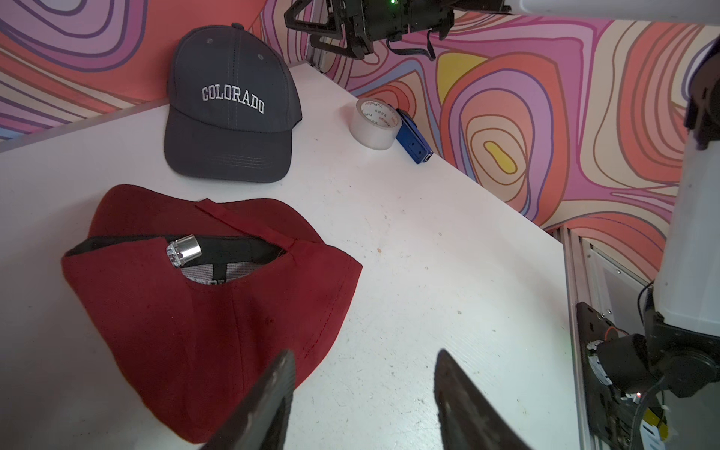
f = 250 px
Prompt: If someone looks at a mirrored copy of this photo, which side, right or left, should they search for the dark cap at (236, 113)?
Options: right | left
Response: right

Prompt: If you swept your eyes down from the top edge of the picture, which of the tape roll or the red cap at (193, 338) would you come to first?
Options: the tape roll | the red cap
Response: the tape roll

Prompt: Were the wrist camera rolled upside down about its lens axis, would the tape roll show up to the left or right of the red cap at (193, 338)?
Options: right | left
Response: left

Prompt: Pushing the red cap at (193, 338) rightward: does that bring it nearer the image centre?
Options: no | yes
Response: yes

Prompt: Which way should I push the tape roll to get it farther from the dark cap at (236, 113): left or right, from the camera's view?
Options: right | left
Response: right

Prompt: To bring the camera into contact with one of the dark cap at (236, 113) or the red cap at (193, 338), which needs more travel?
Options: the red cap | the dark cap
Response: the dark cap

